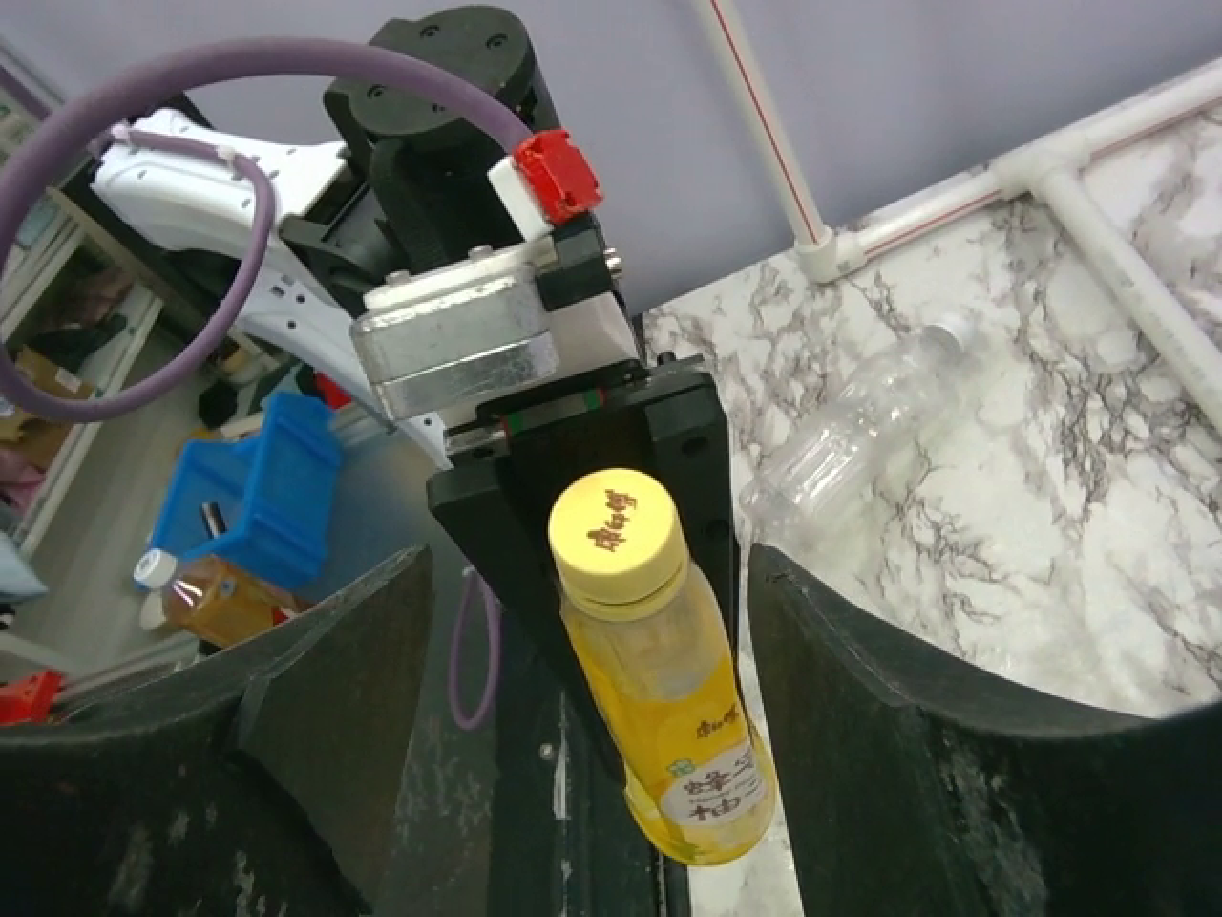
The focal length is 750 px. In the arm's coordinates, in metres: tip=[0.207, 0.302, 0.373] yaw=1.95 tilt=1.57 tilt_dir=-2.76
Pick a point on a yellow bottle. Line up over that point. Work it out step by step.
Yellow bottle: pixel (638, 610)
Where the gripper would land: (651, 625)
Gap right in the picture ≈ -0.002 m
Gap up in the picture ≈ 0.004 m
Picture right, in the arm's axes = (cos(yaw), sin(yaw)) = (cos(1.95), sin(1.95)) = (-0.370, 0.929)
Picture up, in the arm's axes = (-sin(yaw), cos(yaw)) = (-0.929, -0.370)
Move = gap right × picture right + gap up × picture up = -0.002 × (-0.370, 0.929) + 0.004 × (-0.929, -0.370) = (-0.003, -0.003) m
Goal = tip + move = (0.207, 0.302) + (-0.003, -0.003) = (0.204, 0.299) m
Distance to move = √((-0.003)² + (-0.003)²) = 0.004 m
Lined up already (within 0.02 m)? 0.004 < 0.02, so yes
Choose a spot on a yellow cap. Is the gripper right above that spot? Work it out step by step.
Yellow cap: pixel (613, 526)
Where the gripper would land: (651, 625)
Gap right in the picture ≈ 0.001 m
Gap up in the picture ≈ 0.015 m
Picture right, in the arm's axes = (cos(yaw), sin(yaw)) = (cos(1.95), sin(1.95)) = (-0.370, 0.929)
Picture up, in the arm's axes = (-sin(yaw), cos(yaw)) = (-0.929, -0.370)
Move = gap right × picture right + gap up × picture up = 0.001 × (-0.370, 0.929) + 0.015 × (-0.929, -0.370) = (-0.014, -0.005) m
Goal = tip + move = (0.207, 0.302) + (-0.014, -0.005) = (0.193, 0.297) m
Distance to move = √((-0.014)² + (-0.005)²) = 0.015 m
Lined up (within 0.02 m)? 0.015 < 0.02, so yes
